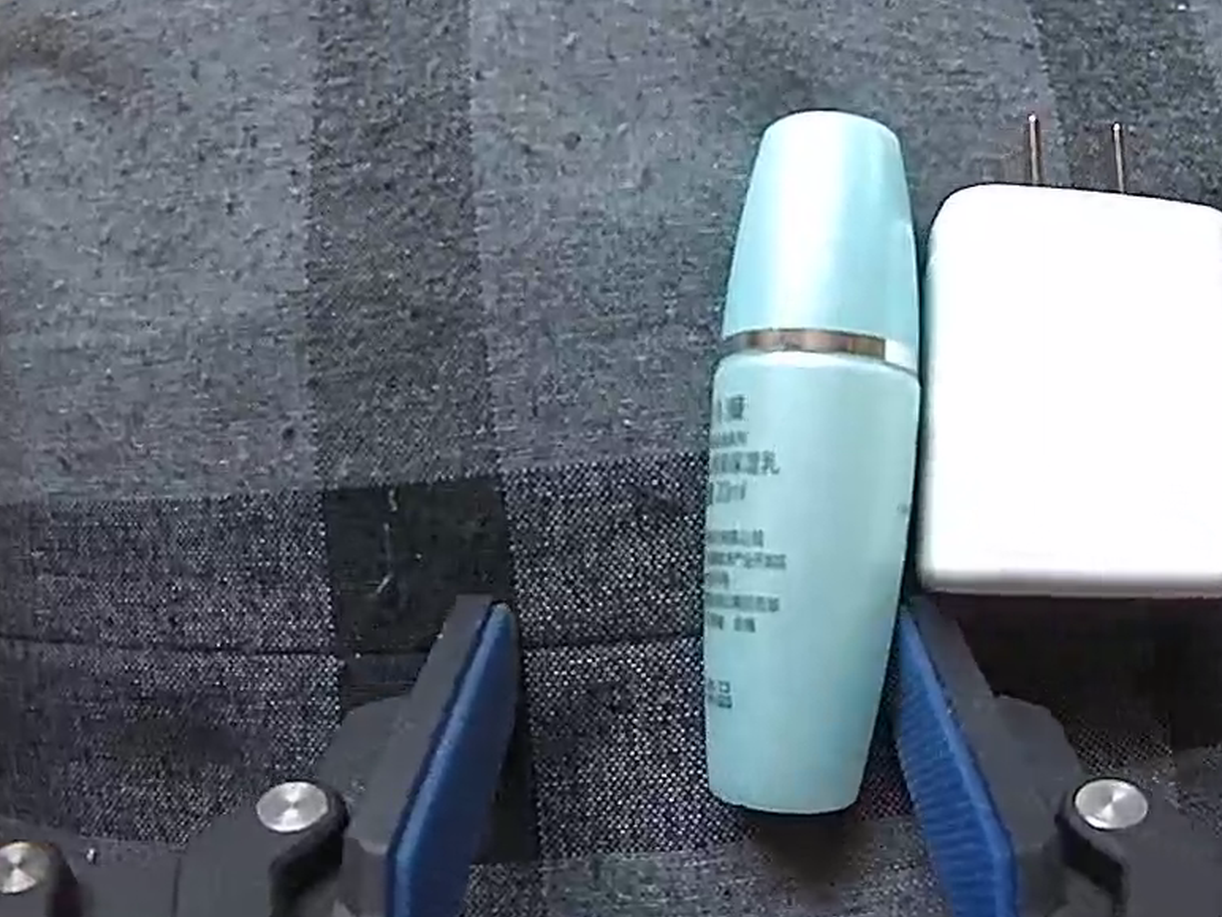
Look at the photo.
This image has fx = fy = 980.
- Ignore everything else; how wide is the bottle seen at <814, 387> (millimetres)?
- around 24 mm
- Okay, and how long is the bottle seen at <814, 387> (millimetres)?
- around 87 mm
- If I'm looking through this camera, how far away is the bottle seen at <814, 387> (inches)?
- around 4.5 in
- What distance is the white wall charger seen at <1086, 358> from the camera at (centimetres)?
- around 11.1 cm
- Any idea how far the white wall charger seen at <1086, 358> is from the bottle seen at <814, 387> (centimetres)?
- around 3.3 cm
